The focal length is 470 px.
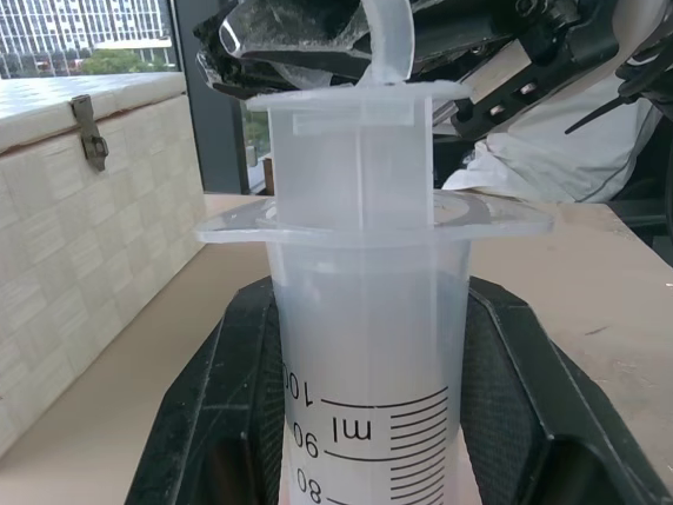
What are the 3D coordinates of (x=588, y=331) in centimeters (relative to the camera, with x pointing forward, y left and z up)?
(35.7, -19.2, -6.0)

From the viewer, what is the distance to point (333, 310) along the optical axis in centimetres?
7.6

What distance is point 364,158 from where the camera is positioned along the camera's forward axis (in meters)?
0.07

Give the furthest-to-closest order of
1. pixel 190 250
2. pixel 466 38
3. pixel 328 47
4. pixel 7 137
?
pixel 190 250, pixel 7 137, pixel 466 38, pixel 328 47

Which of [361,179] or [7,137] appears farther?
[7,137]

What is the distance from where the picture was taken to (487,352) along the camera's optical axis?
74mm

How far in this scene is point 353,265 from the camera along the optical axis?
0.07m

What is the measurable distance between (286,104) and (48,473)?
264mm

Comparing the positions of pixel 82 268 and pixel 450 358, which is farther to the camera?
pixel 82 268

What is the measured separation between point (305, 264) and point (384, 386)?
0.02 metres

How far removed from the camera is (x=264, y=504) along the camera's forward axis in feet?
0.21

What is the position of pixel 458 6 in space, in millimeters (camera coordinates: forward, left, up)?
(88, -23, 46)

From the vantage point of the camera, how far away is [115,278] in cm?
34.0

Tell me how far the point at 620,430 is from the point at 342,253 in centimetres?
4.5

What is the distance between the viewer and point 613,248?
19.33 inches

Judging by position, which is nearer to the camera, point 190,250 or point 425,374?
point 425,374

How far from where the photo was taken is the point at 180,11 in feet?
2.64

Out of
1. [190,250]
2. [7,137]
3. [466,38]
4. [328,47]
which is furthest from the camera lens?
[190,250]

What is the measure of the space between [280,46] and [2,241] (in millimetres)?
244

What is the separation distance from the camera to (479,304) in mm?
80

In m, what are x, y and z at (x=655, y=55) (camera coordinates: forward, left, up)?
(0.182, -0.122, 0.075)

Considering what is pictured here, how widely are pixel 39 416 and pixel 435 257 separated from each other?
299 mm

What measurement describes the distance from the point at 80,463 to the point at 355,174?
25.9 centimetres
